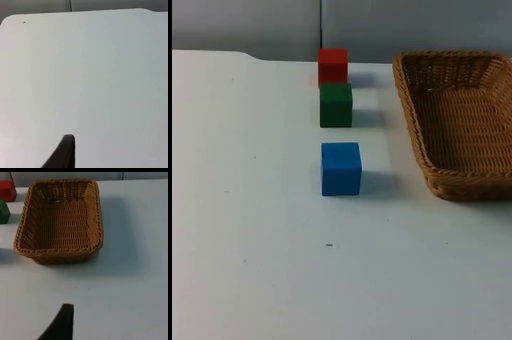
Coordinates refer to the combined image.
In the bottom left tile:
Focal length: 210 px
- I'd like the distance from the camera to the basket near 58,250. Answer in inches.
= 17.8
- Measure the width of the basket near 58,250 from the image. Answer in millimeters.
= 199
